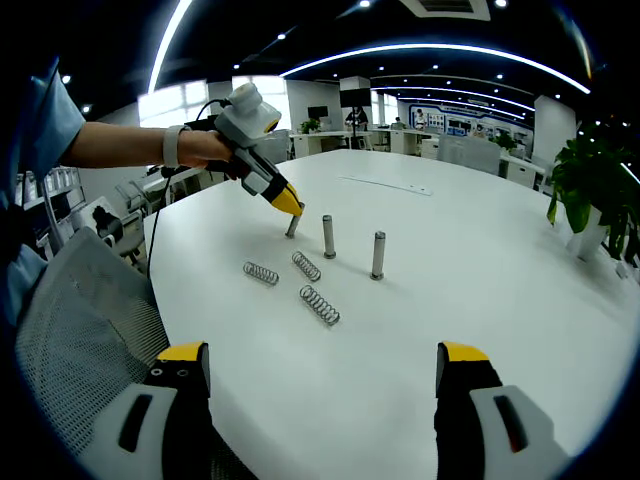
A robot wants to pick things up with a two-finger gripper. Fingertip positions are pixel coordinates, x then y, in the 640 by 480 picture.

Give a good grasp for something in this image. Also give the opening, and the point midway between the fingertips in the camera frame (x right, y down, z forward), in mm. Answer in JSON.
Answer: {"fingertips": [[298, 319], [337, 293]], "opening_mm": 53, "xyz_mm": [-6, 61, 216]}

